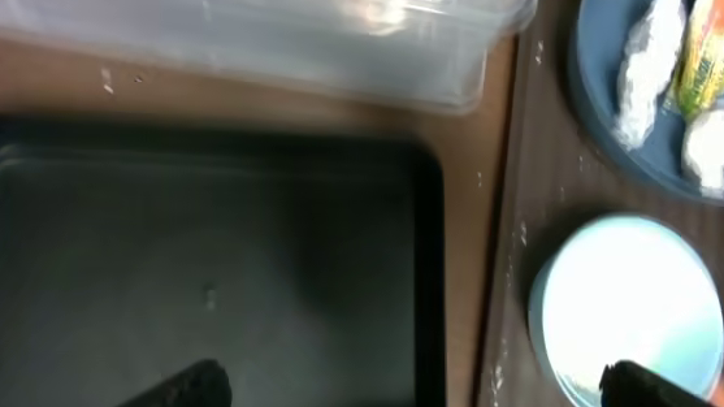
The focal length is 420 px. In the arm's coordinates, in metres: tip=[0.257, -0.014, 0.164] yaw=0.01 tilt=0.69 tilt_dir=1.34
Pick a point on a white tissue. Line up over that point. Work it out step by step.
White tissue: at (654, 39)
Where the gripper would land: (355, 345)
Gap right in the picture ≈ 0.199 m
Gap up in the picture ≈ 0.213 m
Picture right, in the arm's axes = (cos(yaw), sin(yaw)) = (cos(0.01), sin(0.01)) = (1.000, 0.010)
Picture up, in the arm's axes = (-sin(yaw), cos(yaw)) = (-0.010, 1.000)
Move = gap right · picture right + gap up · picture up = 0.199 · (1.000, 0.010) + 0.213 · (-0.010, 1.000) = (0.197, 0.215) m
Target = tip + move = (0.257, -0.014) + (0.197, 0.215) = (0.454, 0.201) m
Distance to move = √(0.197² + 0.215²) = 0.292 m
Already lined up (within 0.02 m)? 0.292 ≥ 0.02, so no
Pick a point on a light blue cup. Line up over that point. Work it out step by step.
Light blue cup: at (625, 271)
Where the gripper would land: (355, 345)
Gap right in the picture ≈ 0.180 m
Gap up in the picture ≈ 0.050 m
Picture right, in the arm's axes = (cos(yaw), sin(yaw)) = (cos(0.01), sin(0.01)) = (1.000, 0.010)
Picture up, in the arm's axes = (-sin(yaw), cos(yaw)) = (-0.010, 1.000)
Move = gap right · picture right + gap up · picture up = 0.180 · (1.000, 0.010) + 0.050 · (-0.010, 1.000) = (0.179, 0.052) m
Target = tip + move = (0.257, -0.014) + (0.179, 0.052) = (0.436, 0.038) m
Distance to move = √(0.179² + 0.052²) = 0.186 m
Already lined up (within 0.02 m)? 0.186 ≥ 0.02, so no
